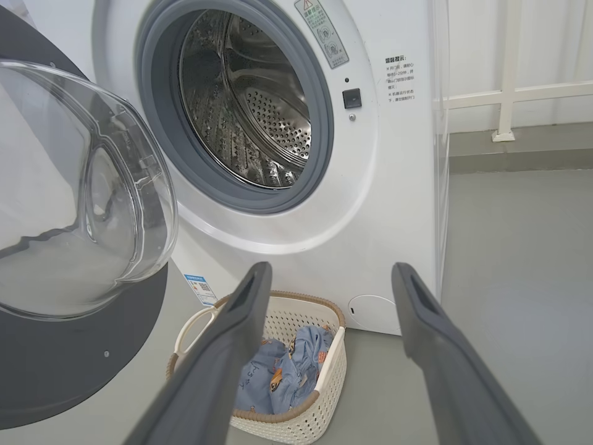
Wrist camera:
Who's farther from the camera here, pixel x=380, y=259 or pixel x=238, y=200? Pixel x=238, y=200
For this image, is the camera closer to pixel x=550, y=357 or not, when compared with pixel x=535, y=118? Yes or no? Yes
Give me the depth of pixel x=535, y=185. About 0.84 m
How far off is pixel x=294, y=227 from whoever took this picture? About 0.51 m
How far is pixel x=379, y=274 from me, looking through this camera? About 0.47 m
